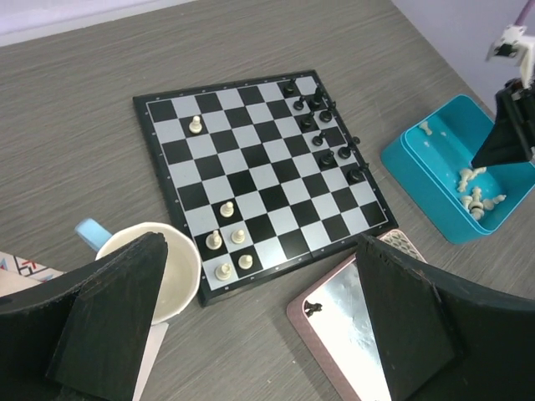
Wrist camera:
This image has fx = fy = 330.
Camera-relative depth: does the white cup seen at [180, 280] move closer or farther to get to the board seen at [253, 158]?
Farther.
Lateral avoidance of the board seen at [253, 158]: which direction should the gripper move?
Right.
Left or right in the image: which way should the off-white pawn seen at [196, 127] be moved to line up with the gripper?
Right.
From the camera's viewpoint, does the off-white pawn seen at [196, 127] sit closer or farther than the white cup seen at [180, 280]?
Farther.
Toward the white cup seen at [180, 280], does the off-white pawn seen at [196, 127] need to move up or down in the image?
Down.
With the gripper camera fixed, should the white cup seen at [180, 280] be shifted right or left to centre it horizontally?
Right.
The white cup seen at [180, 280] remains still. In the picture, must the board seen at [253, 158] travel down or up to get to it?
Down.
